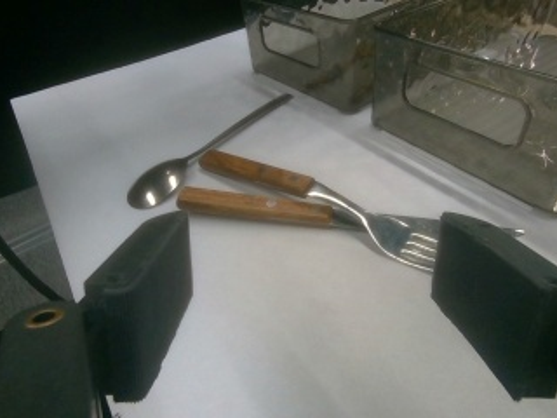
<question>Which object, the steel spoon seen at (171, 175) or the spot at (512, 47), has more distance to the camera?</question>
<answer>The spot at (512, 47) lies farther out.</answer>
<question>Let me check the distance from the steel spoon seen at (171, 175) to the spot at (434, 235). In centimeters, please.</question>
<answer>Around 18.4 centimeters, point to point.</answer>
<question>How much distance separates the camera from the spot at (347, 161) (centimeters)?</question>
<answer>The spot at (347, 161) sits about 27.7 centimeters away.</answer>
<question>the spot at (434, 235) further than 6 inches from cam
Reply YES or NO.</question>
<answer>YES</answer>
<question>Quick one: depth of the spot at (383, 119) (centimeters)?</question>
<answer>About 29.1 centimeters from the camera.</answer>
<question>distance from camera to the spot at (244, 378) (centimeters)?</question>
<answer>Looks like 16.7 centimeters.</answer>
